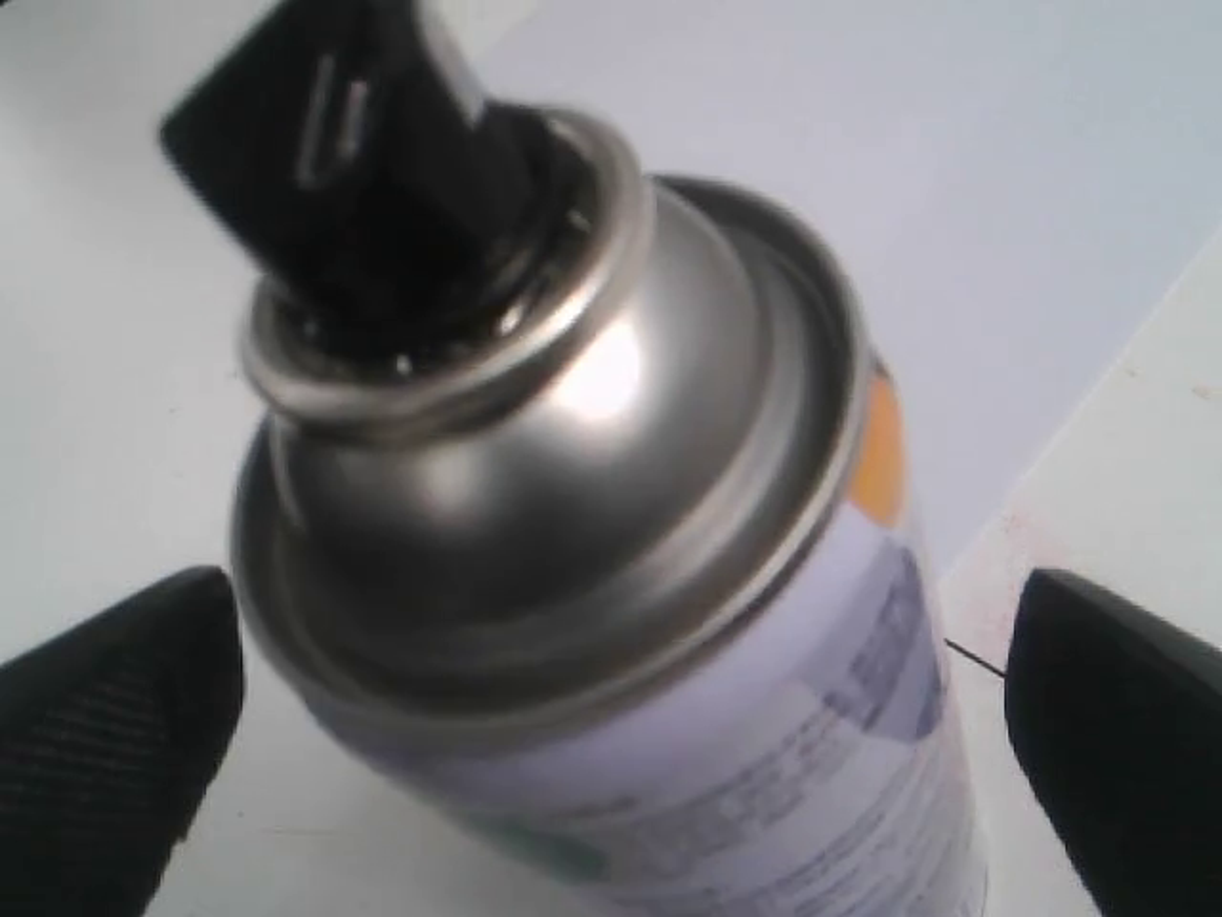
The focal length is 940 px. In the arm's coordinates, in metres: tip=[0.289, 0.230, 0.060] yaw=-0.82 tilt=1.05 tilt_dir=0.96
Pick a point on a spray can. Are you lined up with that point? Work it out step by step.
Spray can: pixel (579, 558)
Spot straight below the gripper: (621, 685)
Error right in the image: about 0.015 m, after correcting for the viewing angle (in raw pixels, the point is left of the landing spot)
Error up in the image: about -0.014 m, after correcting for the viewing angle (in raw pixels, the point is above the landing spot)
Image right, in the arm's axes = (cos(yaw), sin(yaw)) = (cos(-0.82), sin(-0.82)) = (0.682, -0.731)
Image up, in the arm's axes = (-sin(yaw), cos(yaw)) = (0.731, 0.682)
Move = error right * image right + error up * image up = 0.015 * (0.682, -0.731) + (-0.014) * (0.731, 0.682) = (0.000, -0.021) m
Target = tip + move = (0.289, 0.230) + (0.000, -0.021) = (0.289, 0.209) m
Length of the move = sqrt(0.000^2 + (-0.021)^2) = 0.021 m
Lined up (within 0.02 m)? 0.021 >= 0.02, so no
